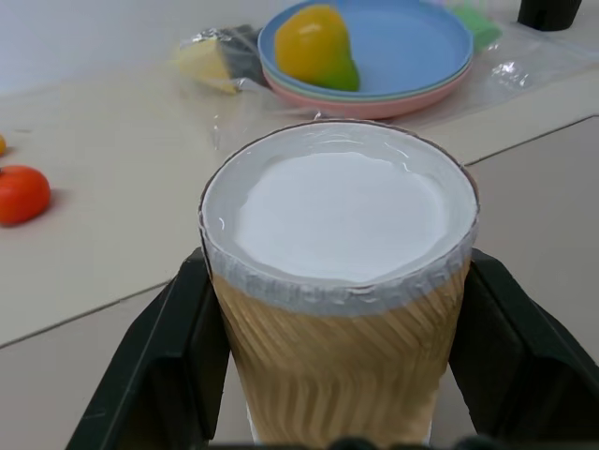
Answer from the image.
The additional distance from the camera to pixel (431, 46), beyond pixel (392, 262), is 11.4 inches.
The 3D distance between pixel (440, 192) and pixel (336, 38) comes to 10.0 inches.
The Euclidean distance from pixel (392, 262) to pixel (431, 46) measures 14.1 inches.
Of pixel (336, 38) and pixel (376, 170), nearest the camera position is pixel (376, 170).
The depth at pixel (373, 184) is 3.2 inches.
